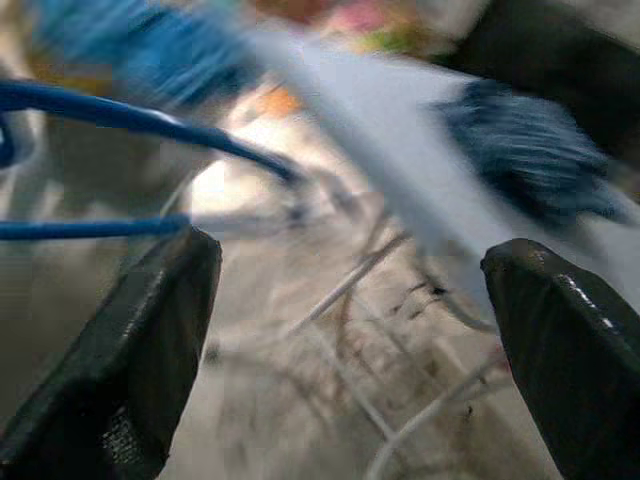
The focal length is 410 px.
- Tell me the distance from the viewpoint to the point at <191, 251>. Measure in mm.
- 81 millimeters or so.
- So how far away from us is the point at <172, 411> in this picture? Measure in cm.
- I'd estimate 7.6 centimeters.
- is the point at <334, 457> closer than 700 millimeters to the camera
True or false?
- False
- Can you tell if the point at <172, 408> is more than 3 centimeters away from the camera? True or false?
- True
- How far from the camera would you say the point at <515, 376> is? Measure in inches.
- 3.4 inches or so.
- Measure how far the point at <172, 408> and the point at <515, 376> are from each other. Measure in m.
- Estimated: 0.071 meters.
